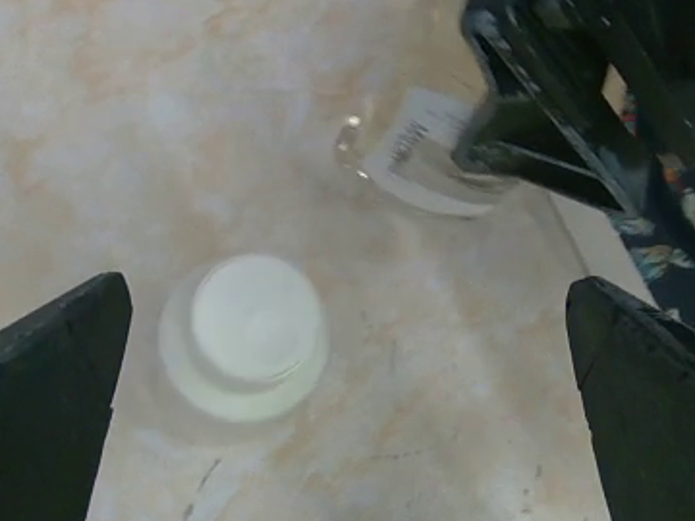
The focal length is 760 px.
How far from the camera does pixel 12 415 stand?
0.334 ft

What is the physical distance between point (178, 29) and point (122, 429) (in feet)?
0.82

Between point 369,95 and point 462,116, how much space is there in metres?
0.23

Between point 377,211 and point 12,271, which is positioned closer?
point 12,271

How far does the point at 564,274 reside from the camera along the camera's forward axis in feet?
1.59

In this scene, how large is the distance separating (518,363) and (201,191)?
21.6 centimetres

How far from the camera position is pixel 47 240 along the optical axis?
41.7 cm

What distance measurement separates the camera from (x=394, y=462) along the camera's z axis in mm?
425

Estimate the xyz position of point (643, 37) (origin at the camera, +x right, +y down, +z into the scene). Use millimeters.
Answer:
(77, -58, 192)

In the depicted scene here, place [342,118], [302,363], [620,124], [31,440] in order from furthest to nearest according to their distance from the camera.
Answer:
[342,118] > [302,363] > [620,124] > [31,440]

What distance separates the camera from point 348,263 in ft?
1.49

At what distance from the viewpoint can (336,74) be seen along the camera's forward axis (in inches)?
19.40

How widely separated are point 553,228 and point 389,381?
15.4 centimetres

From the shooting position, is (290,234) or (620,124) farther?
(290,234)

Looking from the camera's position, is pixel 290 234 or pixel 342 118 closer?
pixel 290 234

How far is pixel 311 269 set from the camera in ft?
1.47

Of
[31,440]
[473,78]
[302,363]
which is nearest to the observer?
[31,440]

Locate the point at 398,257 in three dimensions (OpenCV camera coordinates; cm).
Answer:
(3.1, -0.2, 46.3)

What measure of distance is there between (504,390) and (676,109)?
0.893 feet

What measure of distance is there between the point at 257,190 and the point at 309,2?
0.479 ft

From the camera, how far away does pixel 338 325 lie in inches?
17.37

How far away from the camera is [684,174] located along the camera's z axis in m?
0.44

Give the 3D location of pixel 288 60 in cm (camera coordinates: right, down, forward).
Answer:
(-3.9, -13.1, 48.7)
